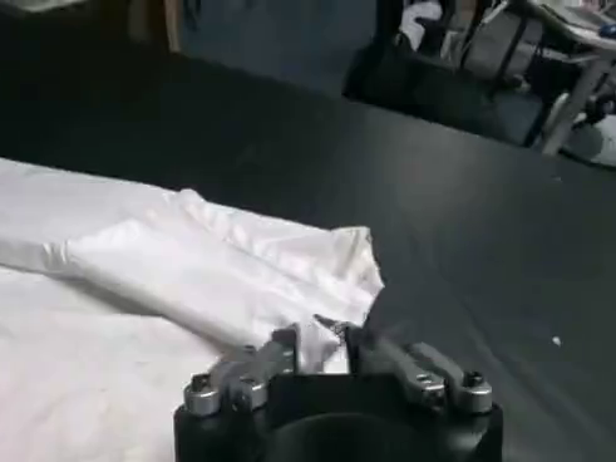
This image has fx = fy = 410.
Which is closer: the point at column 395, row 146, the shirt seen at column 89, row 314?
the shirt seen at column 89, row 314
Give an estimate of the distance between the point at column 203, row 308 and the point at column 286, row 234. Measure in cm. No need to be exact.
12 cm
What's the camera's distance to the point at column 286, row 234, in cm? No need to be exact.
34 cm
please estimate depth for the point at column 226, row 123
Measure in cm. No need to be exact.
49 cm
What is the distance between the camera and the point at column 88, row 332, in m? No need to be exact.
0.24 m
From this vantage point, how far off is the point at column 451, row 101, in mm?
1603 mm
